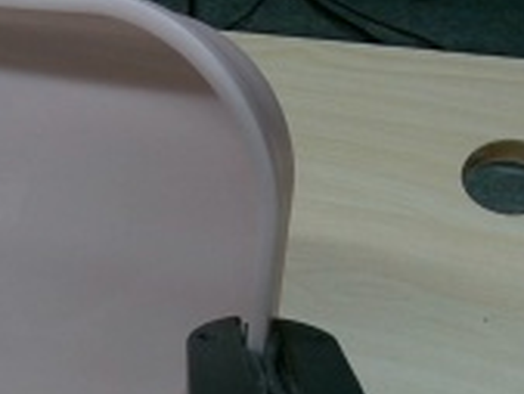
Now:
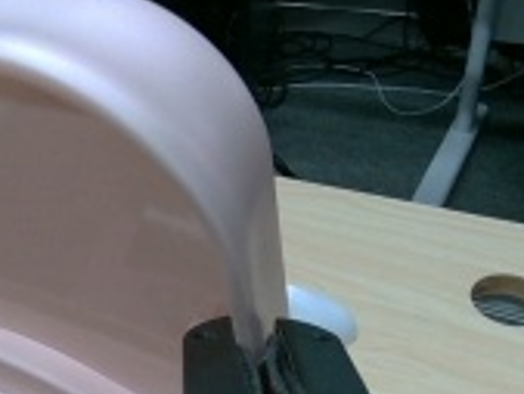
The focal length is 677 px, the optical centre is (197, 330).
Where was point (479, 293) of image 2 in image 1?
[471, 167]
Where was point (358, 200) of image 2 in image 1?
[318, 51]
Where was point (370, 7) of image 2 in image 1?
out of view
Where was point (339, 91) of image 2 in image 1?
out of view
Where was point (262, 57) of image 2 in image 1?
out of view
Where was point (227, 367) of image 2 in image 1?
on the gripper
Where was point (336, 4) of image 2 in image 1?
out of view
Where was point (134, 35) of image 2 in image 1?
out of view
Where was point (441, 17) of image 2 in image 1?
out of view
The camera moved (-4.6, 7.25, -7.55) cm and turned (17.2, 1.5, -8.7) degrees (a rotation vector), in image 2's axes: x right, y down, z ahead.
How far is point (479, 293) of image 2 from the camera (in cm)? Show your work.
Same point in image 1: (471, 167)
Lens distortion: small
Corrected for the turn = (471, 167) rotated by (-17.2, -1.5, 8.7) degrees = (452, 414)
Shift in y = 414 - 293 = 121 px
Pixels from centre = 414 - 330 = 84 px
Depth = (focal length * move down - pixels from centre * move ahead) / shift = (677 * 7.25 - 84 * (-7.55)) / 121 = (4908.25 - (-634.2)) / 121 = 5542.45 / 121 = 45.8 cm
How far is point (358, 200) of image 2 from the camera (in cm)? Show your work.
Same point in image 1: (318, 51)
Lens distortion: small
Corrected for the turn = (318, 51) rotated by (-17.2, -1.5, 8.7) degrees = (315, 287)
Shift in y = 287 - 200 = 87 px
Pixels from centre = 287 - 330 = -43 px
Depth = (focal length * move down - pixels from centre * move ahead) / shift = (677 * 7.25 - (-43) * (-7.55)) / 87 = (4908.25 - 324.65) / 87 = 4583.6 / 87 = 52.7 cm
